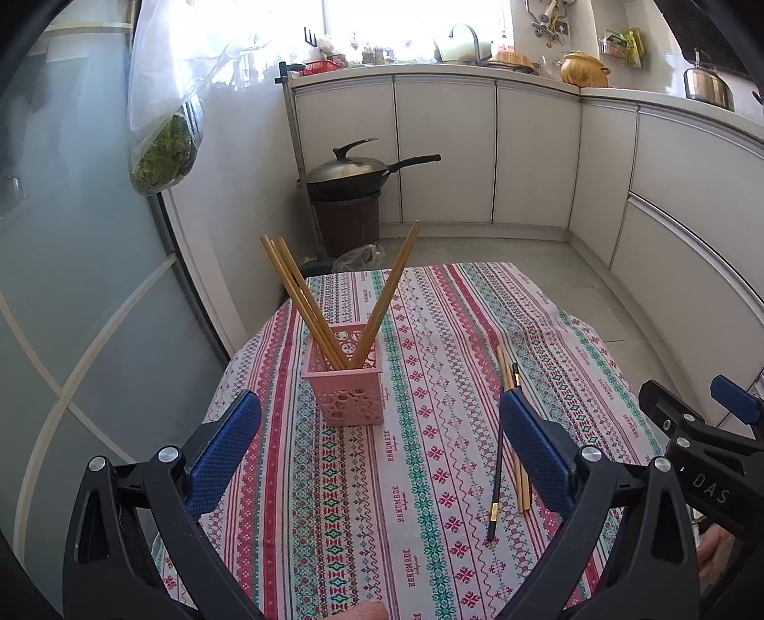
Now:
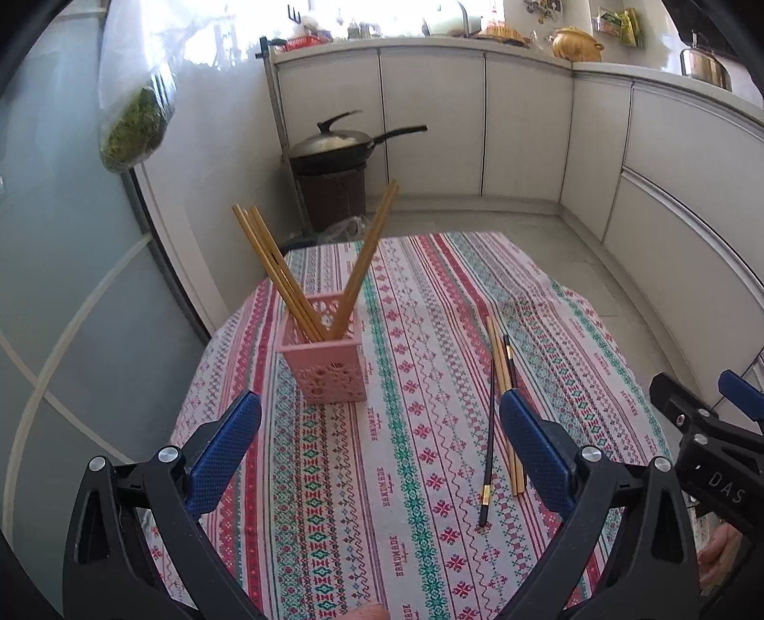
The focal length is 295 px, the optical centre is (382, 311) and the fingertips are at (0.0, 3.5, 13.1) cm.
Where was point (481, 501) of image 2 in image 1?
[489, 517]
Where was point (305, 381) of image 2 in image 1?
[326, 405]
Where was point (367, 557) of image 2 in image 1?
[382, 569]
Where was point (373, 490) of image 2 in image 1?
[389, 508]
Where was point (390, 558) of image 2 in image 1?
[403, 570]
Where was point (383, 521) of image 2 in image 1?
[397, 535]
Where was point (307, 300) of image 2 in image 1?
[330, 328]
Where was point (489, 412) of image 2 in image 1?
[498, 436]
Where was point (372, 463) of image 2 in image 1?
[388, 482]
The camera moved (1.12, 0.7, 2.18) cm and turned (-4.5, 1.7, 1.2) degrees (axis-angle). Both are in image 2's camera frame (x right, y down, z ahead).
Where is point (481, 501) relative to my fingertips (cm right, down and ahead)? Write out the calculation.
Match in image 1: (489, 517)
Lens distortion: too large to triangulate
Depth by eye ≈ 22.0 cm
Right of the camera ≈ 9.2 cm
Down from the camera ≈ 17.5 cm
From the fingertips = (right, down, depth) - fingertips = (9.2, 17.5, 22.0) - (0.0, 3.5, 13.1) = (9.2, 14.0, 8.9) cm
Between the fingers? no
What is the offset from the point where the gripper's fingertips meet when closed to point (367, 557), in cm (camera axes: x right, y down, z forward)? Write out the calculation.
Match in image 1: (382, 569)
Lens distortion: too large to triangulate
Depth by eye ≈ 19.1 cm
Right of the camera ≈ -1.2 cm
Down from the camera ≈ 21.6 cm
From the fingertips = (right, down, depth) - fingertips = (-1.2, 21.6, 19.1) - (0.0, 3.5, 13.1) = (-1.2, 18.1, 6.0) cm
Between the fingers? no
